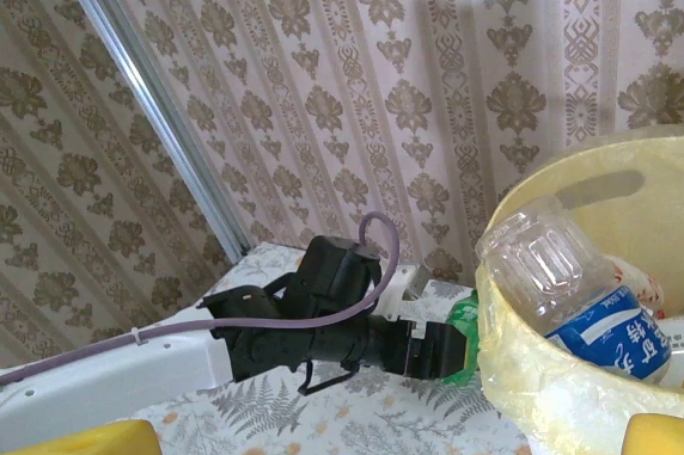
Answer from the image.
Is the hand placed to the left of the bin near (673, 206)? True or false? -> true
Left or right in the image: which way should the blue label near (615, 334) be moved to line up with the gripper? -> left
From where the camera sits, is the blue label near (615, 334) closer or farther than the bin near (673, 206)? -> closer
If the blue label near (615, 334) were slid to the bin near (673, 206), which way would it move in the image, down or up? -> up
